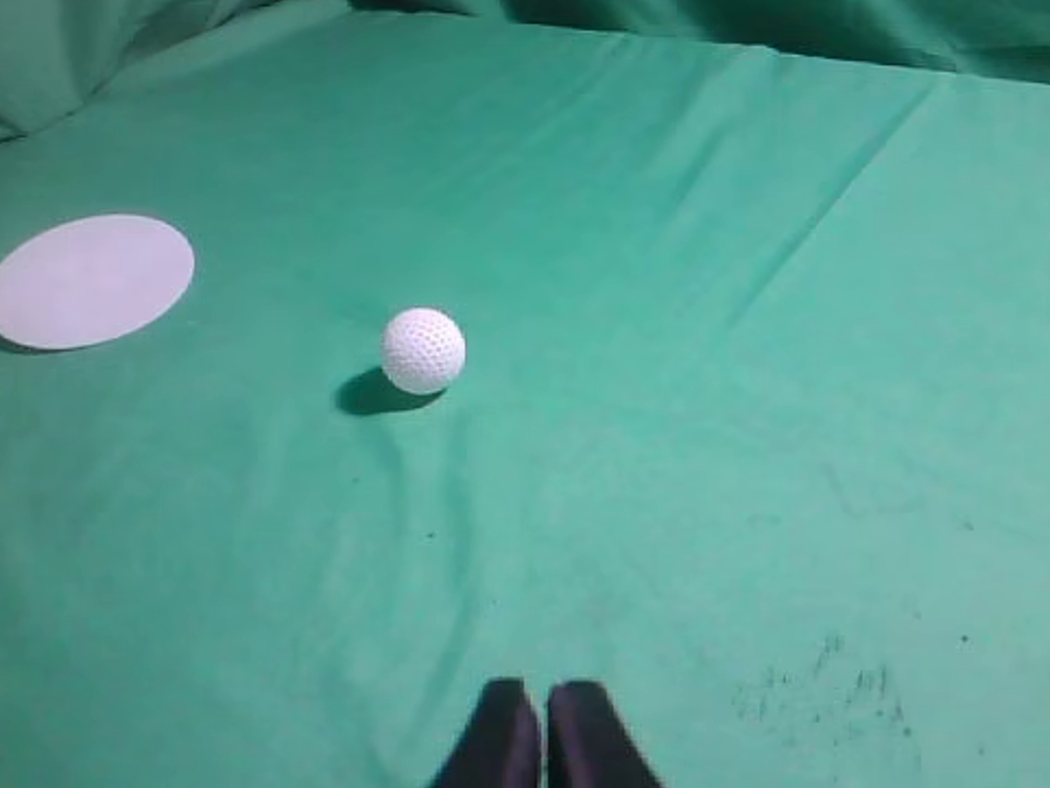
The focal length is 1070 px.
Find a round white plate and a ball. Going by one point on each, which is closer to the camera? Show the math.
Round white plate: pixel (92, 280), depth ≈ 65.0 cm
Ball: pixel (422, 341), depth ≈ 49.8 cm
Depths: 49.8 < 65.0
Closer: ball
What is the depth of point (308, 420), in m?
0.525
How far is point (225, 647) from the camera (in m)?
0.424
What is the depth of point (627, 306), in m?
0.554
